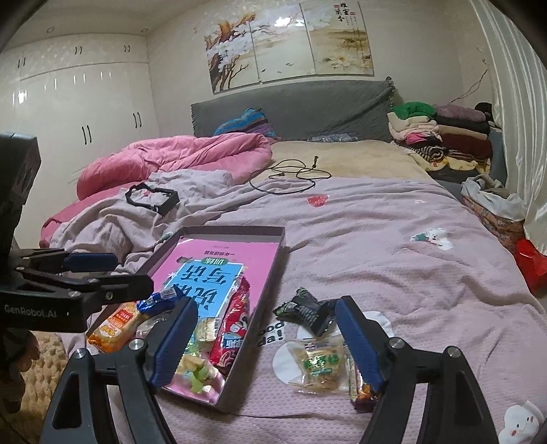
Q1. What depth does the camera see the dark bar @ [360, 390] at? No need to be exact.
A1. About 138 mm.

Q2. Pixel [328, 264] — depth? No need to be exact.
A2. About 319 mm.

Q3. distance from camera to the bed @ [395, 241]? No need to be exact.
A3. About 343 mm.

Q4. Report the point-to-point distance between the dark bar @ [360, 390] and pixel [328, 264]. No need to be exact.
A4. About 200 mm.

Q5. What's the difference between how far pixel [209, 88] is and how far pixel [280, 381] is from the camera? No need to be exact.
A5. About 2025 mm.

Q6. Work out which of the black-and-green packet @ [308, 310] and pixel [239, 355] is closer to the camera.
A6. Pixel [239, 355].

Q7. what is distance of pixel [309, 199] to the camera
No need to be exact.
A7. About 556 mm.

Q8. distance camera pixel [355, 274]
No need to be exact.
A8. About 273 mm.

